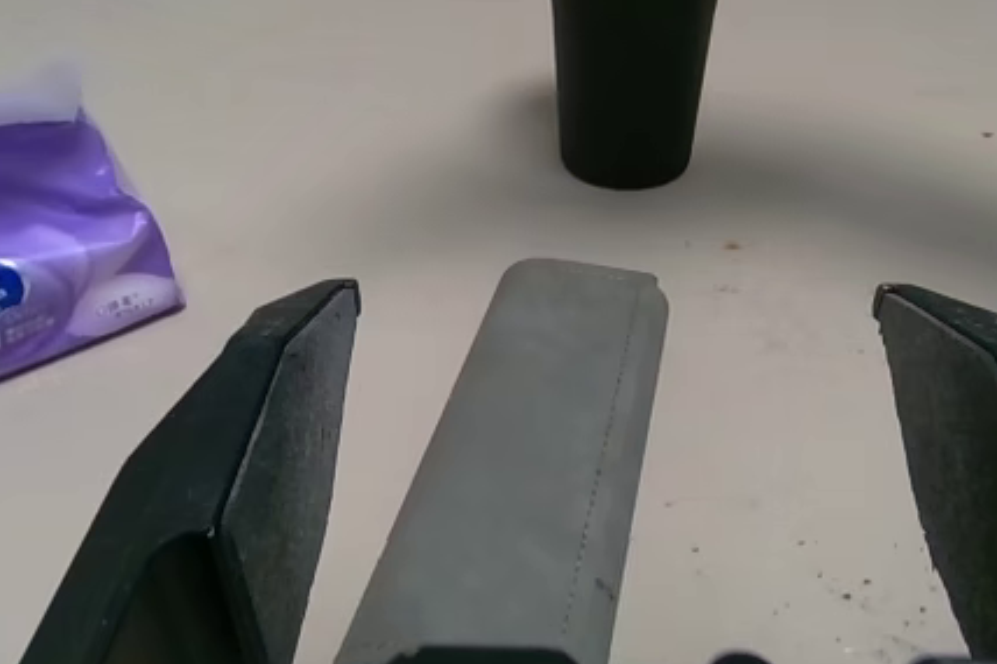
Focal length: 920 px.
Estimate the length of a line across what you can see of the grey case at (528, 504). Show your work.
Real span ≈ 5.7 cm
Edge pixels: (412, 484), (630, 523)
Apparent span = √((630 − 412)² + (523 − 484)²) = 221 px
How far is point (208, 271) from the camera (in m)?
0.352
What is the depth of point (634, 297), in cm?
29.2
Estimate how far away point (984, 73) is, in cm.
49.4
